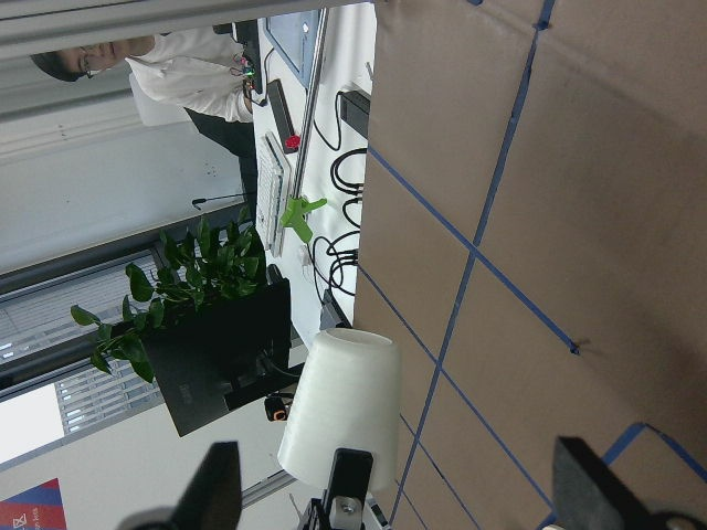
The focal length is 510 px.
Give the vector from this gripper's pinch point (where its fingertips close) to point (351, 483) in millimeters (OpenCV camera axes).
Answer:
(-15, 68, 136)

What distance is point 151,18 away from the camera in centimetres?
45.0

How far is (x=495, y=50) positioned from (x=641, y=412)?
35.3 cm

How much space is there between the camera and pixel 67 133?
10.027 feet

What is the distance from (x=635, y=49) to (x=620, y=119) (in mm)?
50

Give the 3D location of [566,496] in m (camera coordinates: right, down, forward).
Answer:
(0.055, 0.063, 0.136)

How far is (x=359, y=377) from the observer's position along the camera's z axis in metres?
0.320

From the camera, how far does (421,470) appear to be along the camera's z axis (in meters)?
0.980

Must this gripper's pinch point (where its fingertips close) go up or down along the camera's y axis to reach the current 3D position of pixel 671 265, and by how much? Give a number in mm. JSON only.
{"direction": "up", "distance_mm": 57}

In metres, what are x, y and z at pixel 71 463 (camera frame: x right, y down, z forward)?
(-1.349, 0.943, 2.377)

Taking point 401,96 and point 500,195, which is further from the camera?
point 401,96

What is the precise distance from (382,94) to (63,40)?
0.355m

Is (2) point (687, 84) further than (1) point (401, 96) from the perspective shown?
No

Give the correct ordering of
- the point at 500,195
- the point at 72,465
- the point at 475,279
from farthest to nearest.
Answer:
the point at 72,465 > the point at 475,279 > the point at 500,195

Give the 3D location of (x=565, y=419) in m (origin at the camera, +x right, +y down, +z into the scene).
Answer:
(0.223, 0.171, 0.554)

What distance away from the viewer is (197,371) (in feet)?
3.625

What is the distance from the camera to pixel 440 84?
54.4 cm

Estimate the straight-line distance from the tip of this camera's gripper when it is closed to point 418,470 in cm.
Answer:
90.8

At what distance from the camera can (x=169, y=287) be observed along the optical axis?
2894 mm

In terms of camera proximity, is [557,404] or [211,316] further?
[211,316]

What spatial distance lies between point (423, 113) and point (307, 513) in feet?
1.417

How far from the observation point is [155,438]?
8.099 ft

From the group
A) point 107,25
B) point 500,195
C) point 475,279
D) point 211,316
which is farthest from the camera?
point 211,316

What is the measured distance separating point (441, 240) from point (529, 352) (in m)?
0.172

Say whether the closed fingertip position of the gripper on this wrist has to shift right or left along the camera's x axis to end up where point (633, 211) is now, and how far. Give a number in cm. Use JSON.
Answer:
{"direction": "right", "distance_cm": 20.2}

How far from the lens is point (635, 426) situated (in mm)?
468

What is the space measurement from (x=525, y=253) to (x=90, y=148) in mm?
3293
